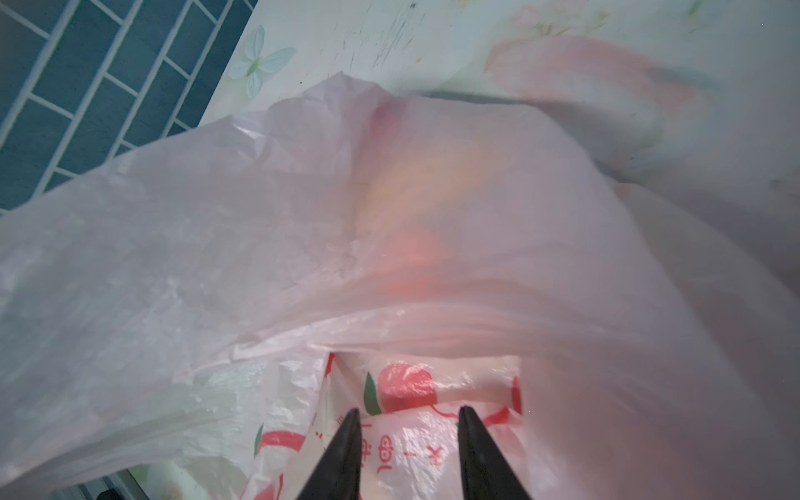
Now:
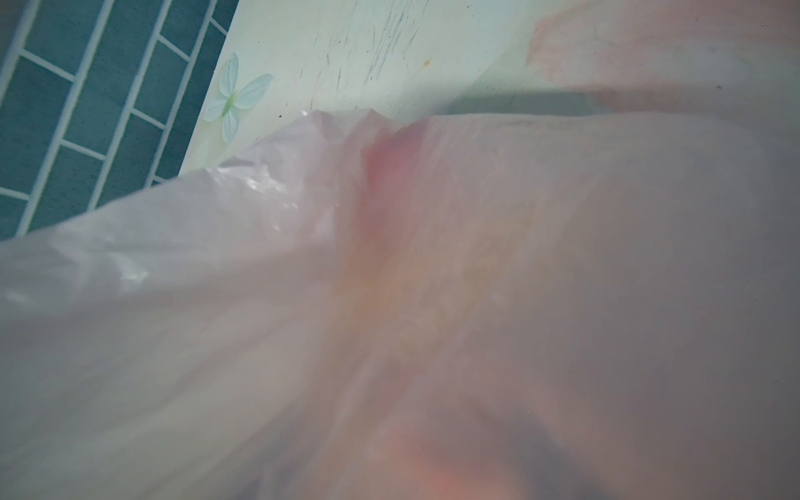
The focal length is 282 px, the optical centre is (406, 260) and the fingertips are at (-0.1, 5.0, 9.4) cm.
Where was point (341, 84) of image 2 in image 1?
[354, 65]
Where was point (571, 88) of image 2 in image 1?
[507, 91]
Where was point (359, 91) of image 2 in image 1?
[368, 72]
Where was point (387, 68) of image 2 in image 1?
[390, 58]
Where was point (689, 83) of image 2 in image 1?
[571, 99]
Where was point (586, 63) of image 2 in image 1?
[518, 77]
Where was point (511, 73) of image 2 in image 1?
[473, 75]
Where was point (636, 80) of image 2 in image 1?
[543, 92]
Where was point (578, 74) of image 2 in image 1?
[512, 83]
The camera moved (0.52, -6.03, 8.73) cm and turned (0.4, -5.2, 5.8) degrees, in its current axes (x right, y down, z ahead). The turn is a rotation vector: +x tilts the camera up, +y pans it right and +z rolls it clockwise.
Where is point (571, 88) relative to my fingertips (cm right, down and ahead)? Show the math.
Same point in image 1: (507, 91)
Lens distortion: small
Corrected for the turn = (507, 91) rotated by (-0.4, 5.2, -5.8) degrees = (518, 77)
Disparity in x = 518 − 571 = -53 px
Pixels from centre = 518 − 406 = 112 px
Depth = (focal length × move right − pixels from centre × move ahead) / disparity = (282 × 0.52 − 112 × 8.73) / (-53) = (146.64 − 977.76) / (-53) = -831.12 / (-53) = 15.7 cm
Right of the camera ≈ 9.2 cm
Down from the camera ≈ -9.0 cm
Offset = (right, down, depth) − fingertips = (9.2, -9.0, 15.7) − (-0.1, 5.0, 9.4) = (9.3, -14.0, 6.3) cm
Would closing now pinch that exact spot? no
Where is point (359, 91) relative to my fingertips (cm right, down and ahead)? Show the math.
Same point in image 1: (368, 72)
Lens distortion: small, but non-square pixels can throw off triangulation
Depth by eye ≈ 24.1 cm
Right of the camera ≈ -4.0 cm
Down from the camera ≈ -13.6 cm
Offset = (right, down, depth) − fingertips = (-4.0, -13.6, 24.1) − (-0.1, 5.0, 9.4) = (-3.9, -18.6, 14.7) cm
Would closing now pinch that exact spot? no
